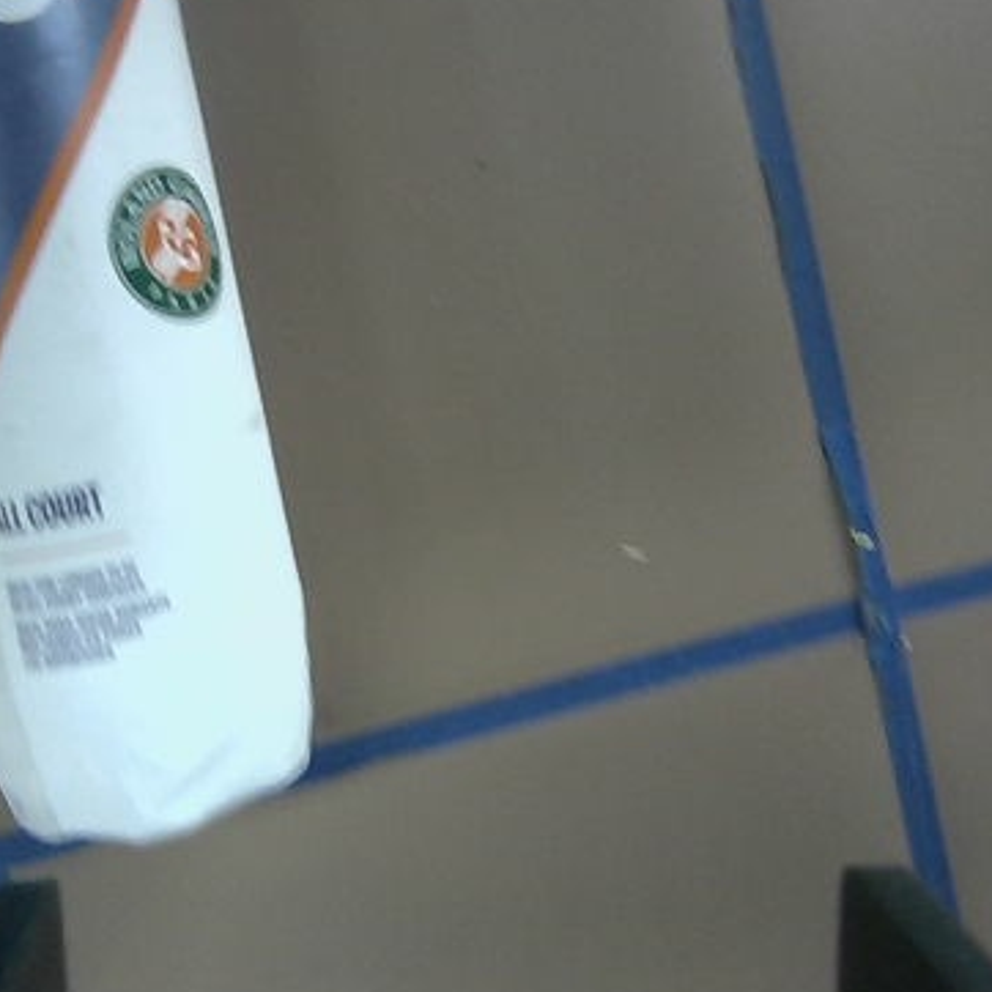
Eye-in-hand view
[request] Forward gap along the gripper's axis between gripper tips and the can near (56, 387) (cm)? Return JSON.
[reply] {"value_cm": 8.1}
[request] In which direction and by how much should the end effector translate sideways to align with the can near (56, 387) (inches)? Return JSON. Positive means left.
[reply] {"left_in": 2.6}
